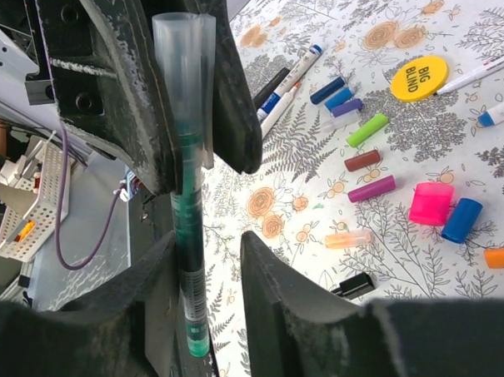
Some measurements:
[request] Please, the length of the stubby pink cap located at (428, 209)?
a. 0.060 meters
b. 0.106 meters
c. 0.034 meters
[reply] c
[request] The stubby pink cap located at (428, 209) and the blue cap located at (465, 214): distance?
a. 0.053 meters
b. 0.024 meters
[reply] b
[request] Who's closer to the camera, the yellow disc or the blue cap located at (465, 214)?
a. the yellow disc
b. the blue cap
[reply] b
